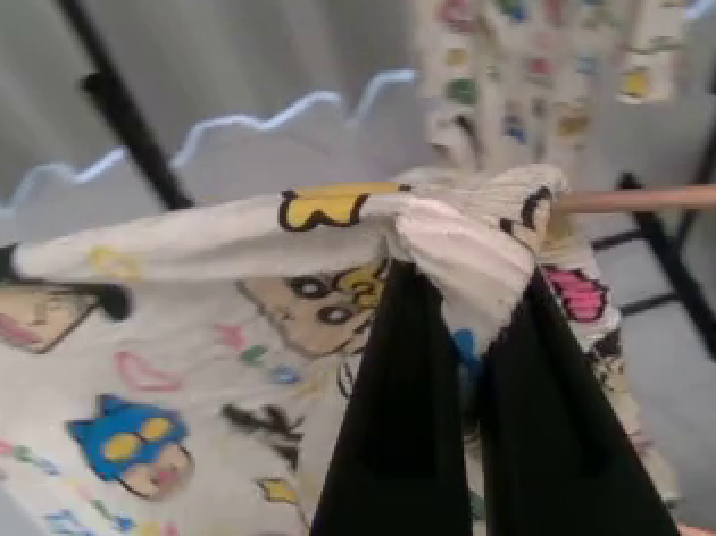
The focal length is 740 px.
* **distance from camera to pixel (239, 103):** 1.6 m.
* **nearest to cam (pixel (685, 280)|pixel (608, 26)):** Pixel (608, 26).
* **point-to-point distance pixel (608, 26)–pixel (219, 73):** 1.0 m.
